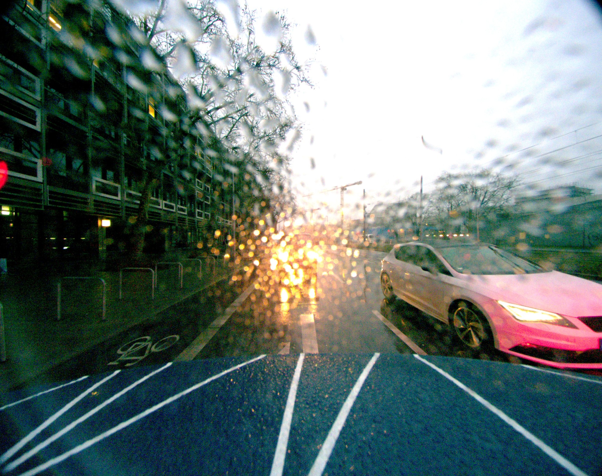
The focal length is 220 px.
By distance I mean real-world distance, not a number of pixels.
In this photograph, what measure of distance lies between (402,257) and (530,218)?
52242 millimetres

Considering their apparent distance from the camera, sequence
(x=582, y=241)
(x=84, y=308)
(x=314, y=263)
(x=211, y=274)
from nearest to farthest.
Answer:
(x=84, y=308) → (x=314, y=263) → (x=211, y=274) → (x=582, y=241)

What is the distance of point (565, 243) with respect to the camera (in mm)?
34126

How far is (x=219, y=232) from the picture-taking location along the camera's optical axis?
40928 millimetres

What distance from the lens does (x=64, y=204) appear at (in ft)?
39.9

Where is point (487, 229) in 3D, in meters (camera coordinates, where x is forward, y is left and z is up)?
(49.35, -41.98, 1.84)

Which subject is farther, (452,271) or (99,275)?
(99,275)

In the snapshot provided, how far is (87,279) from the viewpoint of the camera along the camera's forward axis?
9.39m

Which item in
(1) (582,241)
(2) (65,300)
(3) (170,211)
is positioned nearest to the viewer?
(2) (65,300)

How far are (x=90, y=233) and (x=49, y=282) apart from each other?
14.2 metres

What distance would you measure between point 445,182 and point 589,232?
37.0 metres

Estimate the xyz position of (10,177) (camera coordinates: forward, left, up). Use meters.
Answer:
(9.97, 12.82, 2.66)

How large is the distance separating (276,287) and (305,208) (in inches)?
2232

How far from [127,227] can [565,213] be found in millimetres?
59926

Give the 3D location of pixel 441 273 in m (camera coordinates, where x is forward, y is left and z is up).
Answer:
(5.32, -3.43, -0.87)

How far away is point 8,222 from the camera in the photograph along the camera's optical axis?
48.4ft

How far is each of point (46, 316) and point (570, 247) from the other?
45.7 metres

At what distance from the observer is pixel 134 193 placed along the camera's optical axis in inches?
690

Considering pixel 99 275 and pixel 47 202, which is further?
pixel 47 202

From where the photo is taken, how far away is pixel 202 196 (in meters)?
33.0

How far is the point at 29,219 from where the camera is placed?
14.9m

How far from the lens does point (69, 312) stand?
5.30m

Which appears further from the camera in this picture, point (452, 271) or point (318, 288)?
point (318, 288)
